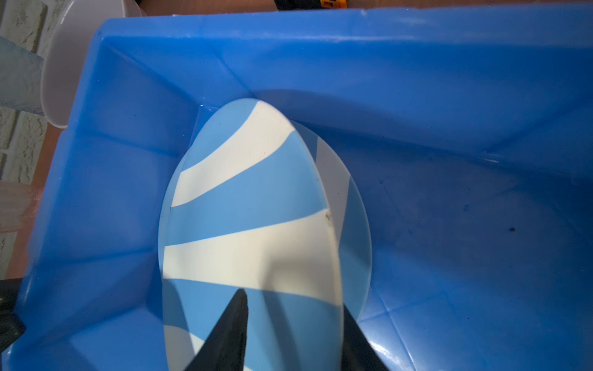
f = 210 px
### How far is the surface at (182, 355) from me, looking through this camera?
15.1 centimeters

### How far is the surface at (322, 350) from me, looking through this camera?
6.9 centimeters

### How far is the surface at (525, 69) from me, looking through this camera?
6.7 centimeters

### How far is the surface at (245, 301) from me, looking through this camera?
8.9 centimeters

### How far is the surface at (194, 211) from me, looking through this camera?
17.1 centimeters

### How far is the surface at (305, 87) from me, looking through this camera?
12.2 centimeters

